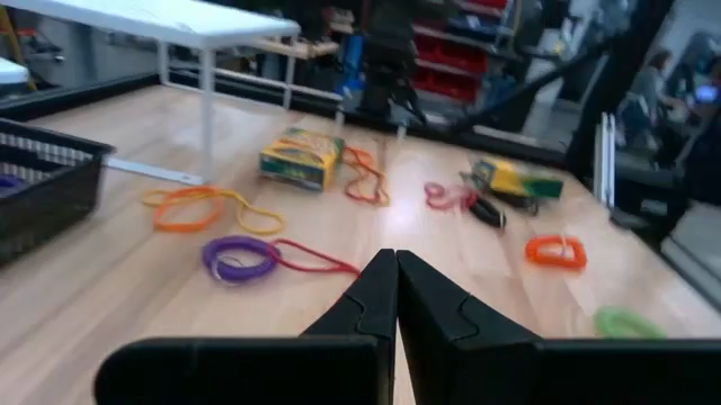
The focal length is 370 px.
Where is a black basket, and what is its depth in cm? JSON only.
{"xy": [51, 162], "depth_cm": 27.4}
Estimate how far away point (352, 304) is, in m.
0.07
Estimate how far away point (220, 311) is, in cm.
22.5
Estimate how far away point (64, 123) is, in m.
0.41
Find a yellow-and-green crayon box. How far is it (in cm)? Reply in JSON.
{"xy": [519, 179], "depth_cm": 46.2}
